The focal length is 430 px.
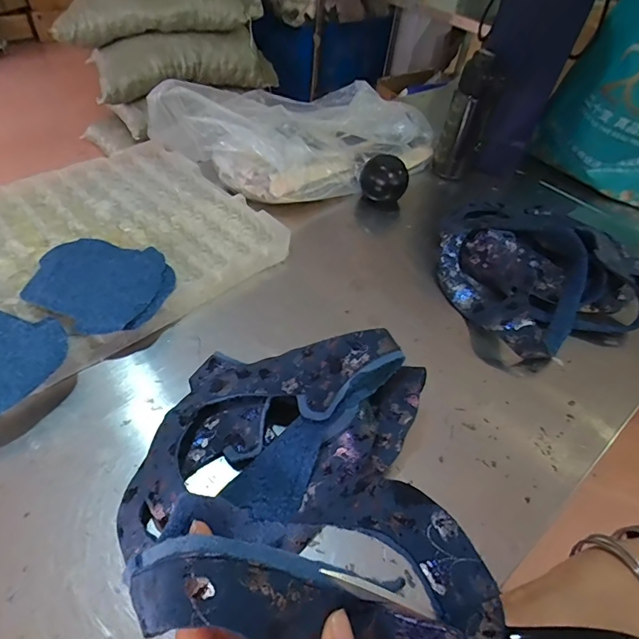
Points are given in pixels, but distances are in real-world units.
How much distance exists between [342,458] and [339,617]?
220 millimetres

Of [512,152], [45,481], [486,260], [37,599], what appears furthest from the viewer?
[512,152]

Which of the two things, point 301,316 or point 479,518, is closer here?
point 479,518

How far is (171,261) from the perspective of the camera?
60.4 centimetres

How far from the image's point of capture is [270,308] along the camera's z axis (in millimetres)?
567

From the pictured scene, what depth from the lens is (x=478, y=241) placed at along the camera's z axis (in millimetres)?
636

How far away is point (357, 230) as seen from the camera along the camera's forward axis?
0.778 metres

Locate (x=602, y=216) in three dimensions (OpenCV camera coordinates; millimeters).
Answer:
(588, -213, 884)

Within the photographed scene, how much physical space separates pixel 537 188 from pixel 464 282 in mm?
463

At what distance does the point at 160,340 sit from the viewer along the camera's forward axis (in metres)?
0.511

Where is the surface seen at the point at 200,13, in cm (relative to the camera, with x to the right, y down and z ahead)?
(-61.2, -157.5, 219.4)

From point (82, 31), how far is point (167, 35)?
41.8 centimetres

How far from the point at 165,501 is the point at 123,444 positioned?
9.3 centimetres

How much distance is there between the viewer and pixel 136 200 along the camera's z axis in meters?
0.684

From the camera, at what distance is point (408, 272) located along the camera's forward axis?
640mm

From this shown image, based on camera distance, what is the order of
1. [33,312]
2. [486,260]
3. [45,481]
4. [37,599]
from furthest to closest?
[486,260], [33,312], [45,481], [37,599]

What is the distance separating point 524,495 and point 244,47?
9.103 ft

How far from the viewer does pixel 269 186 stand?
0.690 m

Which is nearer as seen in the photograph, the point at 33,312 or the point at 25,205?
the point at 33,312

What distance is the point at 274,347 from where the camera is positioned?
52.7 centimetres

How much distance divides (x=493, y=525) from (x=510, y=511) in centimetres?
2.5

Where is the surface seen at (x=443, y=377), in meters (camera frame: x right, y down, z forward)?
(0.148, 0.069, 0.511)

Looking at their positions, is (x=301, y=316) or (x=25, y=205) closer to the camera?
(x=301, y=316)
